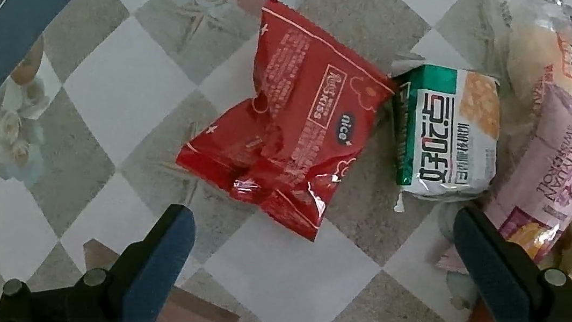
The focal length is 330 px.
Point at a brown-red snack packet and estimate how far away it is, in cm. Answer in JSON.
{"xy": [280, 150], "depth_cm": 12.3}
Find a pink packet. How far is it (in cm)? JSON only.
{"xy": [569, 150], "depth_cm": 11.6}
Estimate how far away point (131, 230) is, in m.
0.141
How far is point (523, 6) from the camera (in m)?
0.172
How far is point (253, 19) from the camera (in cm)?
17.4
